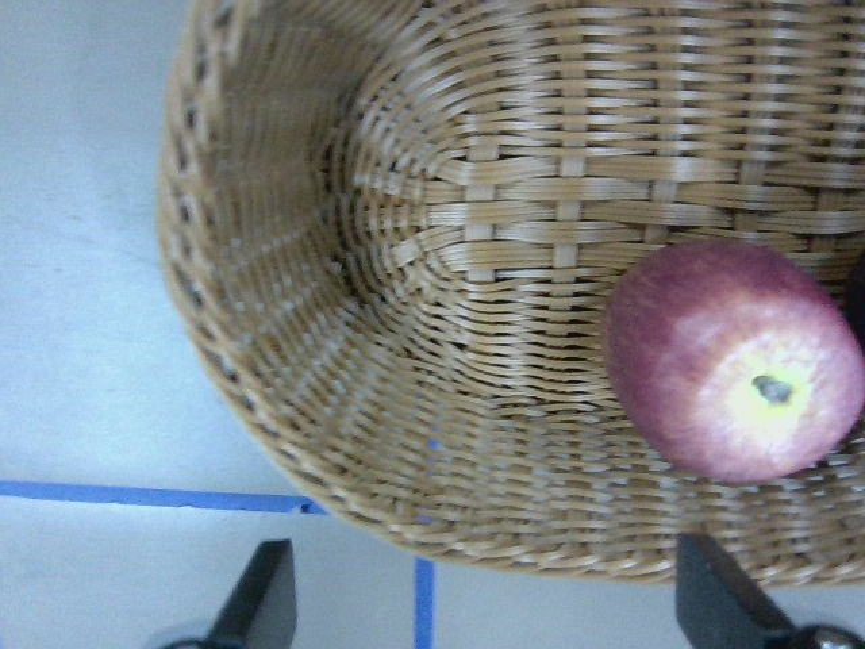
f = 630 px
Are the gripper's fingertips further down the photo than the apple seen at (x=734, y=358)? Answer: yes
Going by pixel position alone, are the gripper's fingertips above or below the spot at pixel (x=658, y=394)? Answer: below
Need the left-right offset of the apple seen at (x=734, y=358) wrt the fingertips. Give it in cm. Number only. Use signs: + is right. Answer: +7.5
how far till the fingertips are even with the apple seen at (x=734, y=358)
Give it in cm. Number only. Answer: 2.7
